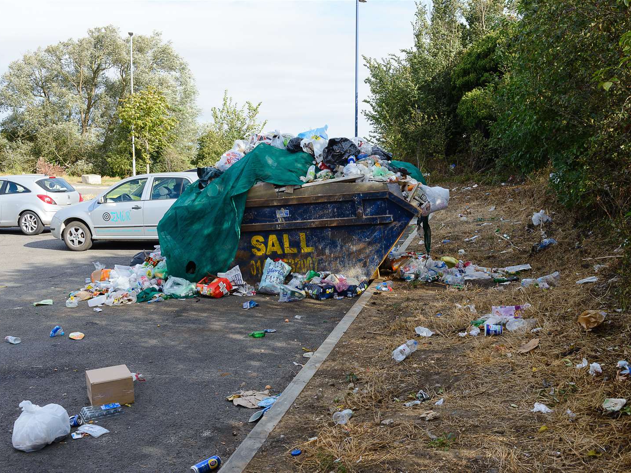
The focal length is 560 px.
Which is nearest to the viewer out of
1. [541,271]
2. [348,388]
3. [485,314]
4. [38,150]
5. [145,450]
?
[145,450]

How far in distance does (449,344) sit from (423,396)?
122 cm

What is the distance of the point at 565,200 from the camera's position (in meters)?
8.93

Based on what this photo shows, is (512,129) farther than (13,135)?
No

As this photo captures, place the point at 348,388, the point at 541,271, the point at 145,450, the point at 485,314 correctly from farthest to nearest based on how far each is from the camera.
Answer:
the point at 541,271
the point at 485,314
the point at 348,388
the point at 145,450

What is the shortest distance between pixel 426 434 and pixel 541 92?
5.42 metres

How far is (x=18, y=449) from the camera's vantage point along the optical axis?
3.96 meters

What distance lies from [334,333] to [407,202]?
268cm

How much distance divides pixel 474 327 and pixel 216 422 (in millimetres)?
2843

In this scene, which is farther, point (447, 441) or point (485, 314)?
point (485, 314)

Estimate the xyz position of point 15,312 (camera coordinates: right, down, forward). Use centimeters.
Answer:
(-399, 101, 760)

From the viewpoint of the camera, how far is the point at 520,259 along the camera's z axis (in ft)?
30.8

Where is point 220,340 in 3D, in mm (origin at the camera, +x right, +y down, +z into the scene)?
(-1063, 1162, 6329)

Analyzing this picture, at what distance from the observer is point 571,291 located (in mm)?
6215

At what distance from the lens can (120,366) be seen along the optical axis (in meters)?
4.96

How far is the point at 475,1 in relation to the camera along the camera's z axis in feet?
87.7

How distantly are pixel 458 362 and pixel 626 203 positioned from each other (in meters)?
2.33

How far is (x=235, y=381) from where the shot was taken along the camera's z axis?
5.15m

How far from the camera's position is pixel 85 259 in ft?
37.8

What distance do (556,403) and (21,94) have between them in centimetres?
4948

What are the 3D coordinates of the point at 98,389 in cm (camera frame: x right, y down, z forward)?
(-175, 123, 460)

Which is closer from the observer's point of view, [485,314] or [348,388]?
[348,388]

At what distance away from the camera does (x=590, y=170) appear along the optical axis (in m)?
5.82
